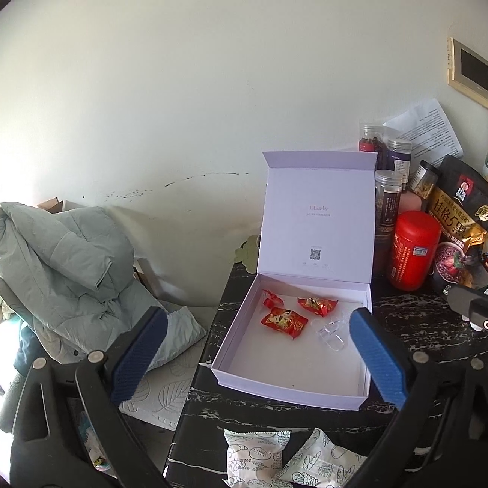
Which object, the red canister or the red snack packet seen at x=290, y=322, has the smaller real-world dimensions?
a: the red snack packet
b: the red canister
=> a
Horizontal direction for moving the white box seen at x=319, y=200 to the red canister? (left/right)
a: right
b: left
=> a
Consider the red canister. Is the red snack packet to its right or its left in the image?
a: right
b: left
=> b
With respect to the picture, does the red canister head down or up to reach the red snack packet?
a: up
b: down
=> b
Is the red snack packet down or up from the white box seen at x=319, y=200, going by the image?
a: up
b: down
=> b
